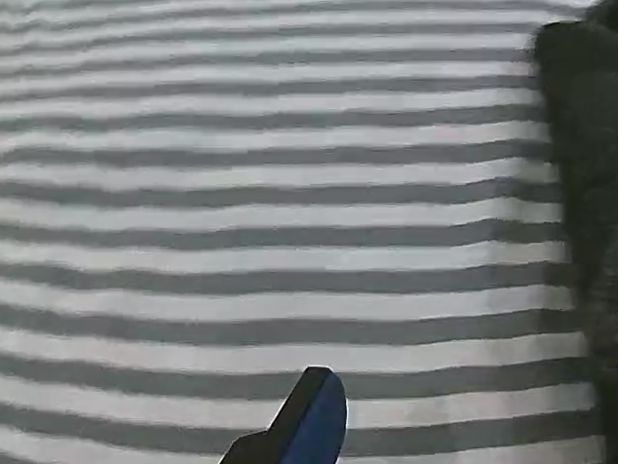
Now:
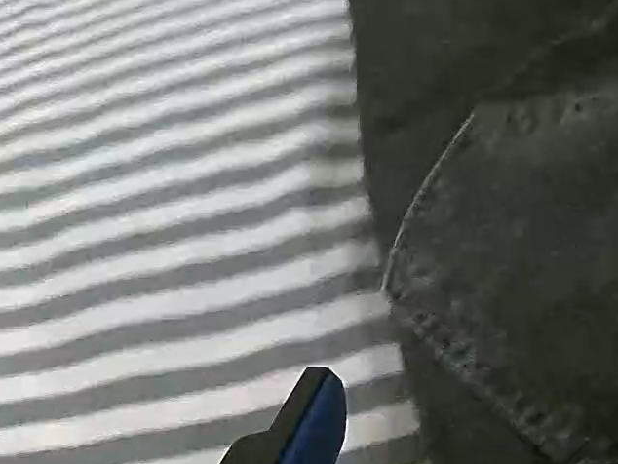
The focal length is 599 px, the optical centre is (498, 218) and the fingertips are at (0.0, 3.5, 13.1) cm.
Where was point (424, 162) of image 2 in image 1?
out of view
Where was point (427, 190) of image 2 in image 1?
out of view
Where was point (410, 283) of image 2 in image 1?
[611, 336]
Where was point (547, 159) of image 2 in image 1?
out of view
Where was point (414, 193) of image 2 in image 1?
[609, 248]
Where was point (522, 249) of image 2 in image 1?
out of view
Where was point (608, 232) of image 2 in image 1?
out of view
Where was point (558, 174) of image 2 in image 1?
out of view
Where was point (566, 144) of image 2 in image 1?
out of view
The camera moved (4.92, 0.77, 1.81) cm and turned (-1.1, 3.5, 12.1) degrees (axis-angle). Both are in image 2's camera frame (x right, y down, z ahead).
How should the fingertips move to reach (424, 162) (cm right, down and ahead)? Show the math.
Match in image 1: out of view, so can't triangulate
Depth ≈ 16.7 cm
Right of the camera = (x - centre x) * depth / focal length = (424 - 498) * 16.7 / 599 = -2.1 cm
Down from the camera = (y - centre y) * depth / focal length = (162 - 218) * 16.7 / 599 = -1.6 cm
Offset = (right, down, depth) - fingertips = (-2.1, -1.6, 16.7) - (0.0, 3.5, 13.1) = (-2.1, -5.1, 3.6) cm
Between the fingers? no
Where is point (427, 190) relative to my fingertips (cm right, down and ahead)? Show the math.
Match in image 1: out of view, so can't triangulate
Depth ≈ 16.1 cm
Right of the camera = (x - centre x) * depth / focal length = (427 - 498) * 16.1 / 599 = -1.9 cm
Down from the camera = (y - centre y) * depth / focal length = (190 - 218) * 16.1 / 599 = -0.8 cm
Offset = (right, down, depth) - fingertips = (-1.9, -0.8, 16.1) - (0.0, 3.5, 13.1) = (-1.9, -4.3, 3.0) cm
Between the fingers? no
